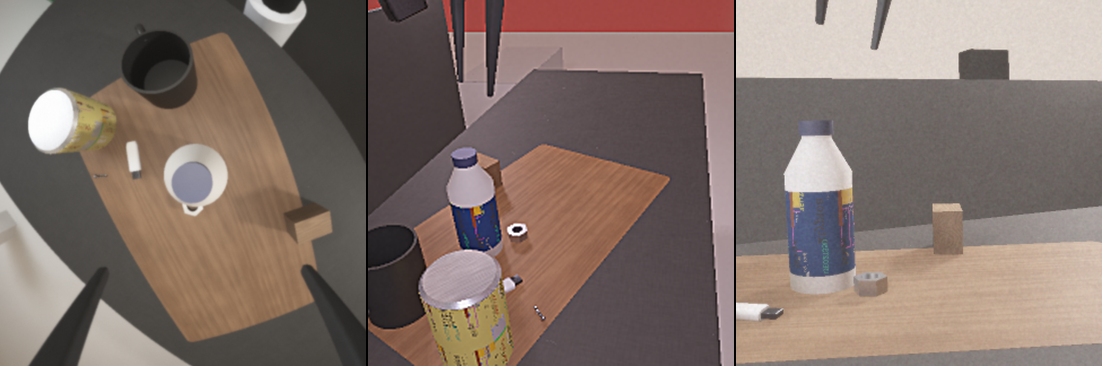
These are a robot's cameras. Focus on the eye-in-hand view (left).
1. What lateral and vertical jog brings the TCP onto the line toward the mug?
Aligning the claw with the mug in the end effector's frame takes 5 cm to the left and 13 cm up.
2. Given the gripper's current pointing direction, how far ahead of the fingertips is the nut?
The nut lies ahead of the gripper tips, along the gripper axis, by 20 cm.
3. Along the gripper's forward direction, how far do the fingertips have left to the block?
In the gripper's forward direction, the gap from the tips to the block measures 15 cm.
